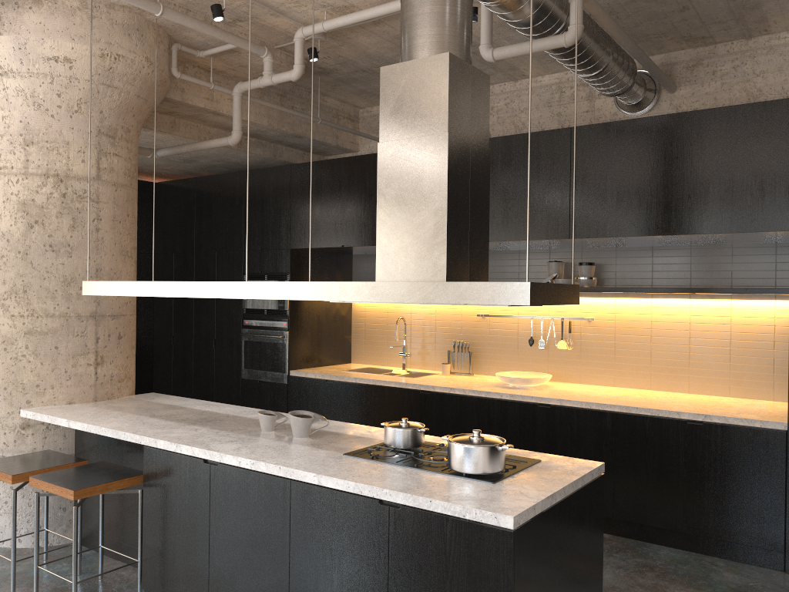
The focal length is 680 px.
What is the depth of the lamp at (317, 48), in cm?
534.8
